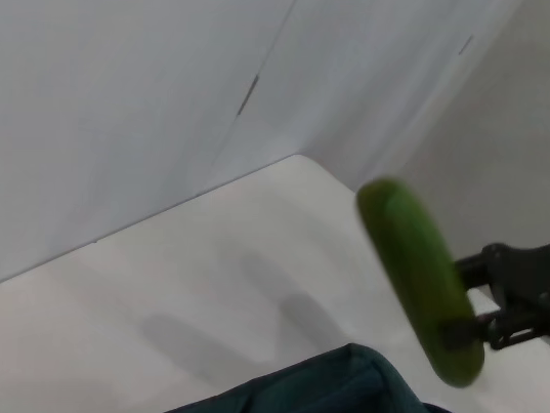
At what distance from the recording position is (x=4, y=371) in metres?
0.407

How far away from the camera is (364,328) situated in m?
0.616

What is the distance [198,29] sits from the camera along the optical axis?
0.437 metres

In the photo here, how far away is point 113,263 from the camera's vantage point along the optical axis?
523 millimetres

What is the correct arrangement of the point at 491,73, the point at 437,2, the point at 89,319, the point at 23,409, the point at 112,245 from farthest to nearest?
1. the point at 491,73
2. the point at 437,2
3. the point at 112,245
4. the point at 89,319
5. the point at 23,409

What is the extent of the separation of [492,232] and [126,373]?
4.851 ft

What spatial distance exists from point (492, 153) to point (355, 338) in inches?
47.69

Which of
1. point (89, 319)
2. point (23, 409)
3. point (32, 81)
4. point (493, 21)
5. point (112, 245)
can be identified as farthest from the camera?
point (493, 21)

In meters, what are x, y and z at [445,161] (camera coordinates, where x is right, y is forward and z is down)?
(0.468, 1.731, -0.124)

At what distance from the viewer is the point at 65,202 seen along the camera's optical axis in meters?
0.453

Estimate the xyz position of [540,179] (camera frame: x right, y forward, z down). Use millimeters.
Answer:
(688, 1642, -69)

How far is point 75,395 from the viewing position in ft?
1.371

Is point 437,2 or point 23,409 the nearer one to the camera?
point 23,409

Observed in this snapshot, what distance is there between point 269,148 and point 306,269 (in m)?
0.161

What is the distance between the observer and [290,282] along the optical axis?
617 millimetres

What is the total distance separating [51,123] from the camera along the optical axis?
380 millimetres

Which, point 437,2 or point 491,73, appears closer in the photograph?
point 437,2

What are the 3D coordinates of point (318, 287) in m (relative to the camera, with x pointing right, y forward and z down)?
(0.044, 0.632, 0.082)

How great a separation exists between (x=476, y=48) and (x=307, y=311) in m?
1.010

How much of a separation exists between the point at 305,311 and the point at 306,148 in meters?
0.310

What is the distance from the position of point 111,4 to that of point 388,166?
1.219 metres

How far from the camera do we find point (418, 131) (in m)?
1.518

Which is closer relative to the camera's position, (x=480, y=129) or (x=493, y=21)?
(x=493, y=21)
